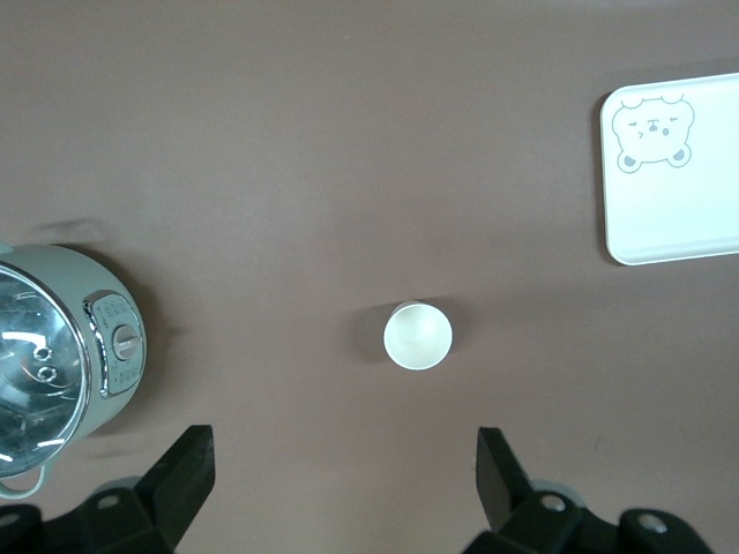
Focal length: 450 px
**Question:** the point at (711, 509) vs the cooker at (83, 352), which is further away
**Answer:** point at (711, 509)

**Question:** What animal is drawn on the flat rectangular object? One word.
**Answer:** Bear

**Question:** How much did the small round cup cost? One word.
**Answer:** Unknown

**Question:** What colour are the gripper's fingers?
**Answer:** Black

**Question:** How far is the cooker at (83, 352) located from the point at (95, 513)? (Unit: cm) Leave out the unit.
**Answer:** 44

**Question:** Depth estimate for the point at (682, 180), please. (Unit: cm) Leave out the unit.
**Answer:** 56

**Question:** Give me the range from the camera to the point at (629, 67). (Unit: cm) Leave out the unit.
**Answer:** 55

